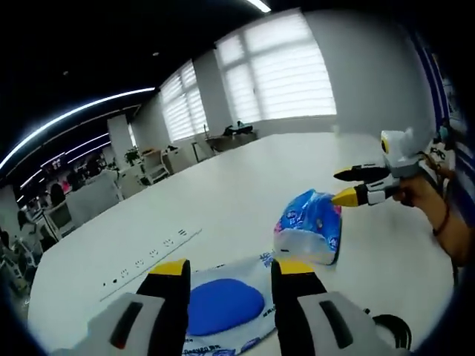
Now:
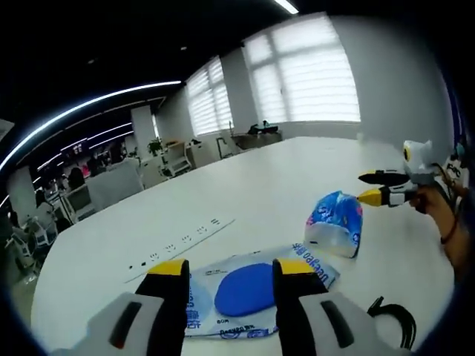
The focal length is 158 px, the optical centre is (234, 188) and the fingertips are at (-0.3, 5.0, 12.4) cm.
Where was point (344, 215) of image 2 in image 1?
[317, 218]
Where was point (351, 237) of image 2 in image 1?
[327, 242]
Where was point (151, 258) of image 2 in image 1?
[121, 274]
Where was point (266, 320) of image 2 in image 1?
[232, 339]
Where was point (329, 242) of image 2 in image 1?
[302, 250]
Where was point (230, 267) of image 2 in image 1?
[194, 282]
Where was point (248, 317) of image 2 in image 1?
[212, 337]
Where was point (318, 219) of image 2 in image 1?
[286, 225]
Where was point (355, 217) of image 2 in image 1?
[333, 217]
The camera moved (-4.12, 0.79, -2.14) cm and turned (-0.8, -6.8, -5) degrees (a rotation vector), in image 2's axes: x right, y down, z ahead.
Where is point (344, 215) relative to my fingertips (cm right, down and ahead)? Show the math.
Match in image 1: (317, 218)
Lens distortion: too large to triangulate
Depth ≈ 22.7 cm
Right of the camera ≈ 19.4 cm
Down from the camera ≈ 4.7 cm
From the fingertips = (right, down, depth) − fingertips = (19.4, 4.7, 22.7) − (-0.3, 5.0, 12.4) = (19.7, -0.3, 10.3) cm
Would the fingertips close on that exact spot? no
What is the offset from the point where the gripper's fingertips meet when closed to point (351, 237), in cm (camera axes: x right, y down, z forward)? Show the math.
Match in image 1: (327, 242)
Lens distortion: too large to triangulate
Depth ≈ 19.1 cm
Right of the camera ≈ 18.7 cm
Down from the camera ≈ 7.8 cm
From the fingertips = (right, down, depth) − fingertips = (18.7, 7.8, 19.1) − (-0.3, 5.0, 12.4) = (19.0, 2.8, 6.7) cm
Would the fingertips close on that exact spot? no
